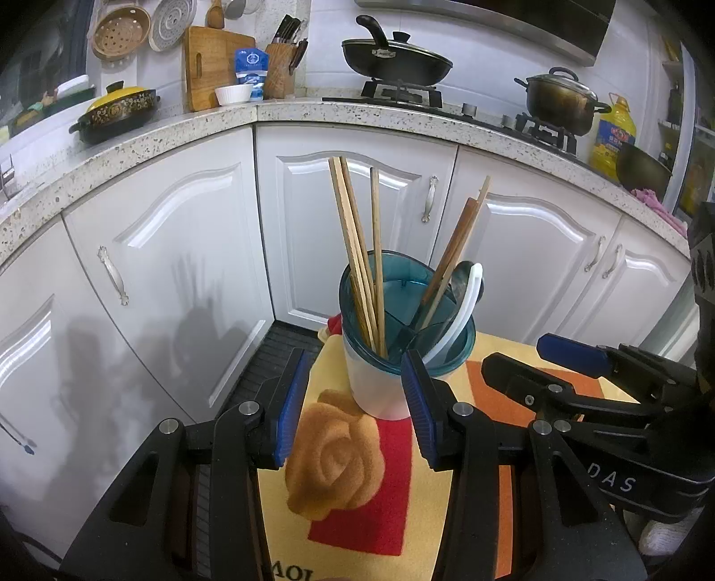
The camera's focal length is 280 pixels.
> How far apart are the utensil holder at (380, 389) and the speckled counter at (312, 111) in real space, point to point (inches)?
20.1 in
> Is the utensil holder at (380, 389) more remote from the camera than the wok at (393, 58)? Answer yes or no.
no
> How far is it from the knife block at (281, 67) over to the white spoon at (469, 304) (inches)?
36.8 in
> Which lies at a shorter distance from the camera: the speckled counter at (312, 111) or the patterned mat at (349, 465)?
the patterned mat
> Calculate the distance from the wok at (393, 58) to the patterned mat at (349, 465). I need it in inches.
30.8 in
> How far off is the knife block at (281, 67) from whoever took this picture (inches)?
25.8 in
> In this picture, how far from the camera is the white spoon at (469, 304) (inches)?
8.1 in
